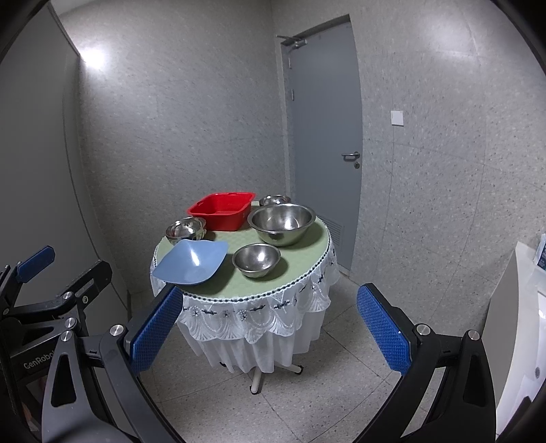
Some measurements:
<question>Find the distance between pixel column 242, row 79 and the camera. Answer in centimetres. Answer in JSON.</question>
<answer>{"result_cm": 147.3}</answer>
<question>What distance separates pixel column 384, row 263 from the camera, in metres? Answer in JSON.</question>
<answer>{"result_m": 1.272}</answer>
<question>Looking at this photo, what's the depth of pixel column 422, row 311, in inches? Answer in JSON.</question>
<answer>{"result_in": 39.9}</answer>
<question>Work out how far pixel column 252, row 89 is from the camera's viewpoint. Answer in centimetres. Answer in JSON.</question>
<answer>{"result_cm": 155.0}</answer>
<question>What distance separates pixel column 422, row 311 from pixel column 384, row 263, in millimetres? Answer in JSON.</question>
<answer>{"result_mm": 444}</answer>
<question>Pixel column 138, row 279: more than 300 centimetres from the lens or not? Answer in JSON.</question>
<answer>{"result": false}</answer>
